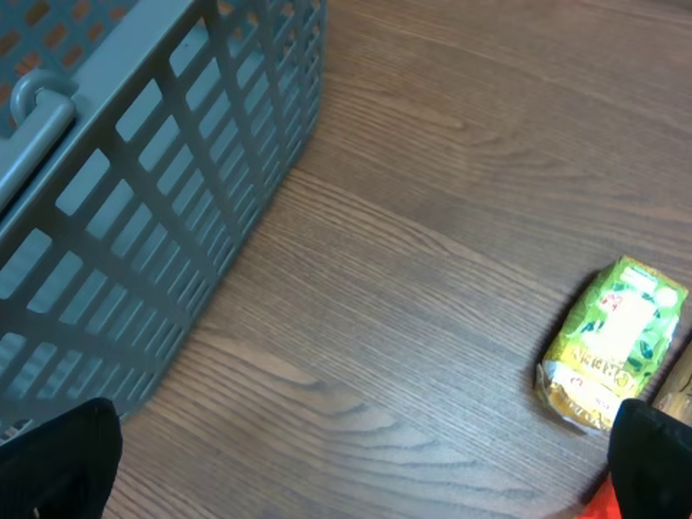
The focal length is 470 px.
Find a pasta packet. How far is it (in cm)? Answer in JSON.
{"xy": [606, 353], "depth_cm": 34.9}
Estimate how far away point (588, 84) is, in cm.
48.1
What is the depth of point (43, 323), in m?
0.196
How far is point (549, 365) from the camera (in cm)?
34.9
